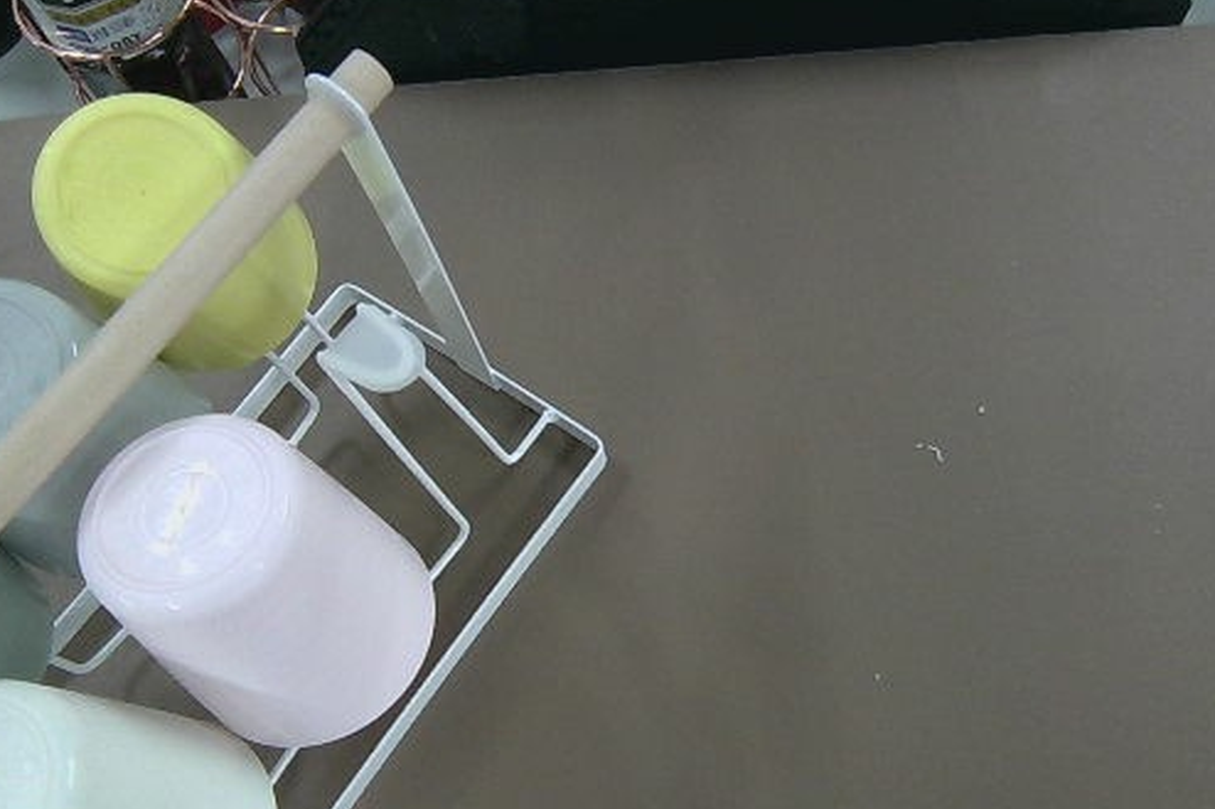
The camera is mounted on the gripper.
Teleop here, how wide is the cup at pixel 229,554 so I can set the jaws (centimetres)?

6.3 cm

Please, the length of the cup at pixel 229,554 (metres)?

0.100 m

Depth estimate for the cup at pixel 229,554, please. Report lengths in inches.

10.6 in

